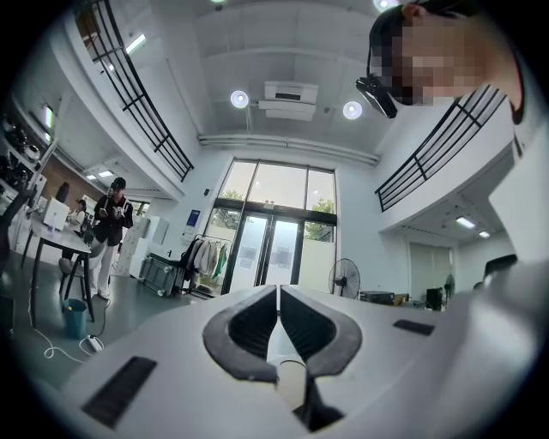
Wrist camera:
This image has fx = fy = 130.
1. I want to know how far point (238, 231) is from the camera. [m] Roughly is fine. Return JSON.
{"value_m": 3.2}
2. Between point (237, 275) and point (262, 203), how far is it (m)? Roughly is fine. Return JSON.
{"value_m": 1.9}
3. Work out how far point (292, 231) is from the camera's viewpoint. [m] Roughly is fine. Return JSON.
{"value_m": 3.2}
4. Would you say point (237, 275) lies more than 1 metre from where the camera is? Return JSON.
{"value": true}
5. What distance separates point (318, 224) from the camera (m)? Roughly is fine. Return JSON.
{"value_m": 3.3}
